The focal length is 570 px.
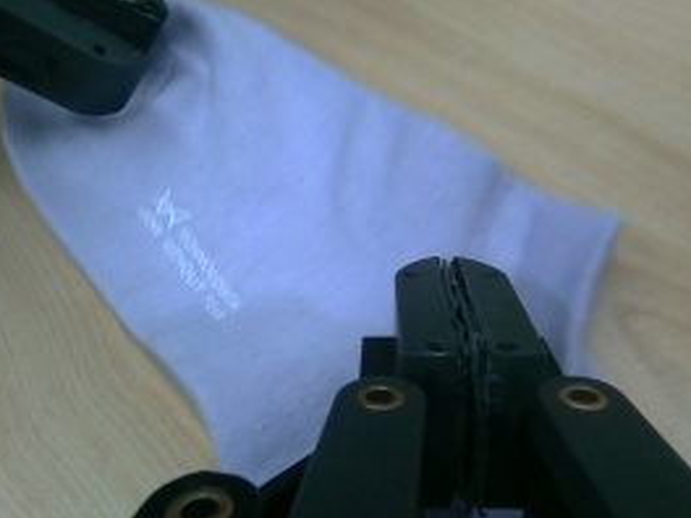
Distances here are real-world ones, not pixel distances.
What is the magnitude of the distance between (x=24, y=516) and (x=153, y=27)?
0.122m

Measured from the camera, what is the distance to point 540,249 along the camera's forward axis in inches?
4.31

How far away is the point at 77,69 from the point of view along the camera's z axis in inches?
5.90

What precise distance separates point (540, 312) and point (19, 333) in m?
0.123

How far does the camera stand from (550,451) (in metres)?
0.063

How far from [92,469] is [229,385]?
33 mm

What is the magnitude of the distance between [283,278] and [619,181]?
0.268ft

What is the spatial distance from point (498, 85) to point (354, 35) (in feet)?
0.160

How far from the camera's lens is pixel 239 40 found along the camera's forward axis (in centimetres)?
16.1

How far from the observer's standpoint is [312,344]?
10.8 cm

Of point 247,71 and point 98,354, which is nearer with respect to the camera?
point 98,354

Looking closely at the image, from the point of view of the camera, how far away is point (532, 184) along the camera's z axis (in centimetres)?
13.4

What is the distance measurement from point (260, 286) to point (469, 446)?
71mm

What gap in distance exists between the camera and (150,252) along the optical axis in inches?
5.74

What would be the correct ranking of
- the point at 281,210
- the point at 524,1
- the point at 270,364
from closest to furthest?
the point at 270,364 < the point at 281,210 < the point at 524,1

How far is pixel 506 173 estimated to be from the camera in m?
0.135

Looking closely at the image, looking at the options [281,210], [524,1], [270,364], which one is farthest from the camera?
[524,1]

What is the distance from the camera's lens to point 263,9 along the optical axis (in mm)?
189

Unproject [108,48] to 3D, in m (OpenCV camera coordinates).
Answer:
(-0.061, -0.055, 0.154)

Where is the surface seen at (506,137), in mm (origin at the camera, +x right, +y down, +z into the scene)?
(41, -31, 143)

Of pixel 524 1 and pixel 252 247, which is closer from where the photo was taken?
pixel 252 247

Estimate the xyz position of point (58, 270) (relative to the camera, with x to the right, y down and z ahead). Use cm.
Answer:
(-7.3, 0.3, 15.2)

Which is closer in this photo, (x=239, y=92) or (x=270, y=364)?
(x=270, y=364)
